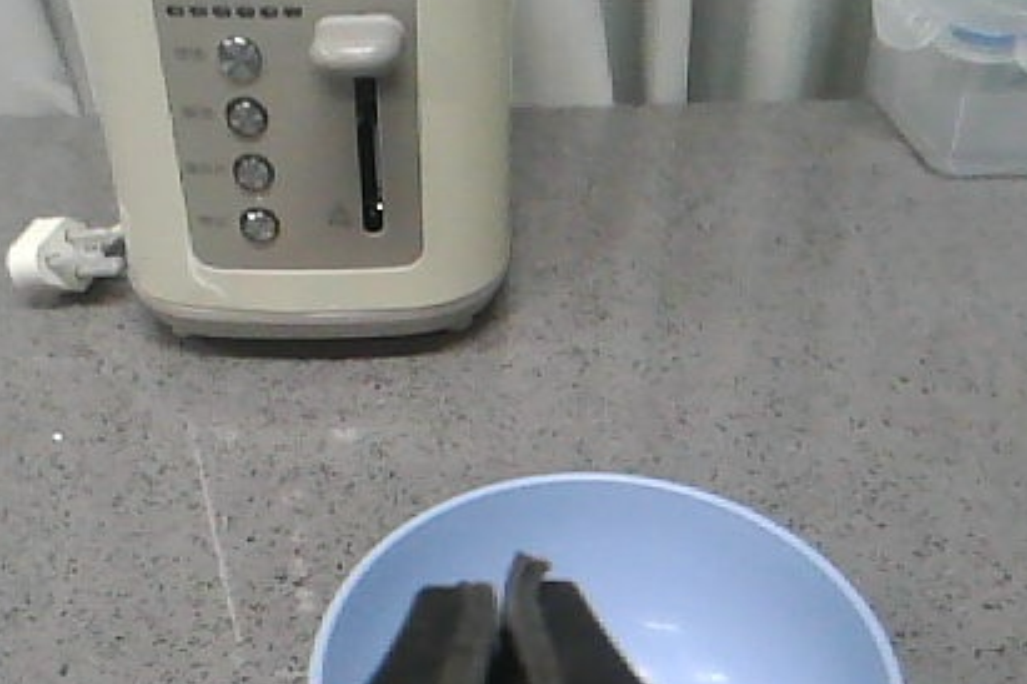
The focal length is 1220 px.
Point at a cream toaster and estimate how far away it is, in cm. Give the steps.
Pixel: (296, 88)
Opposite edges: (93, 86), (507, 90)
Apparent size = √((507 − 93)² + (90 − 86)²) = 414 px
True size ≈ 14.2 cm
Distance from the camera = focal length × true size ÷ apparent size = 1220 × 14.2 ÷ 414 = 41.8 cm
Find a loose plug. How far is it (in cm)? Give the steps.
Pixel: (56, 258)
Opposite edges: (66, 218), (66, 298)
Apparent size = 298 − 218 = 80 px
True size ≈ 3.3 cm
Distance from the camera = focal length × true size ÷ apparent size = 1220 × 3.3 ÷ 80 = 50.3 cm
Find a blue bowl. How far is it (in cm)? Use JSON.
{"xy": [743, 637], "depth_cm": 32.7}
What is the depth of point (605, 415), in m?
0.449
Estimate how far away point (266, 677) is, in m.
0.349
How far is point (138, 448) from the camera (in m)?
0.434
